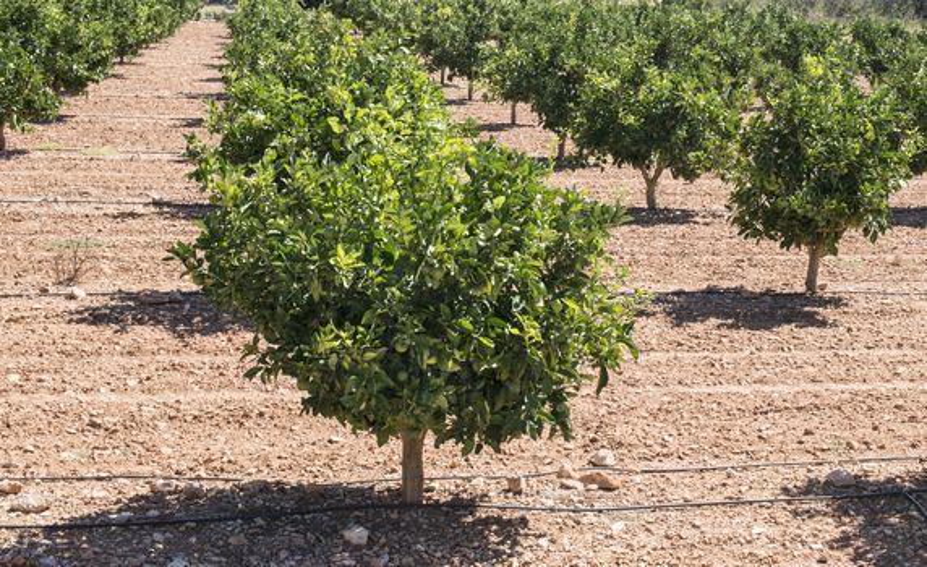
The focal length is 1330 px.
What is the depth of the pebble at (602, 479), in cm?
888.3
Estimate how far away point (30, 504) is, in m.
8.266
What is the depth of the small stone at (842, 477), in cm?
896.9
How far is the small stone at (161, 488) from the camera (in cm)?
862.5
